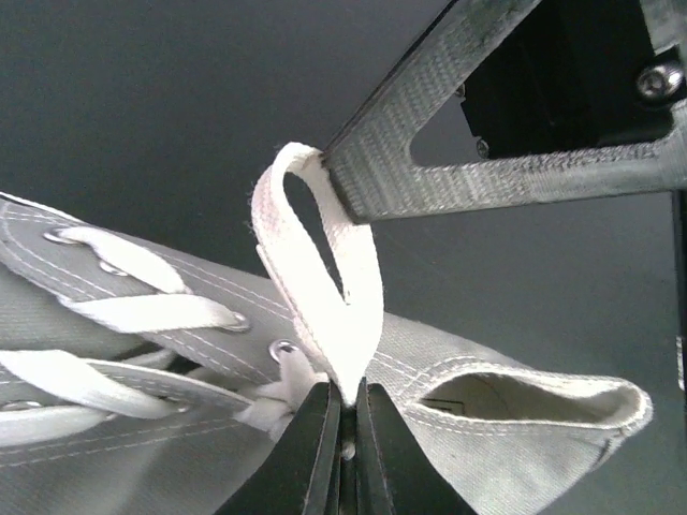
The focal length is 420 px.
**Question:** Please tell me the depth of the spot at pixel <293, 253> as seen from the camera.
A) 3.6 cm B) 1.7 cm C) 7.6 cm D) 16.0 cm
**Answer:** C) 7.6 cm

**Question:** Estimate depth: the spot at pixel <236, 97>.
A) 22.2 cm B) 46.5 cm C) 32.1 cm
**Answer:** A) 22.2 cm

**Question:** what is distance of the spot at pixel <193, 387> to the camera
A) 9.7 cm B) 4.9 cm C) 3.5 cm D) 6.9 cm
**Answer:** A) 9.7 cm

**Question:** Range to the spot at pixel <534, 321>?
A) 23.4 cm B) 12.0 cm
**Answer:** A) 23.4 cm

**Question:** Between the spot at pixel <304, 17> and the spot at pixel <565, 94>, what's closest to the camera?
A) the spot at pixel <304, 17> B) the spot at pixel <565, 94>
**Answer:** B) the spot at pixel <565, 94>

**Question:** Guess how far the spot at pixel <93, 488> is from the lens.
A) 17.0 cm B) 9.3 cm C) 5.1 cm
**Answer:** B) 9.3 cm

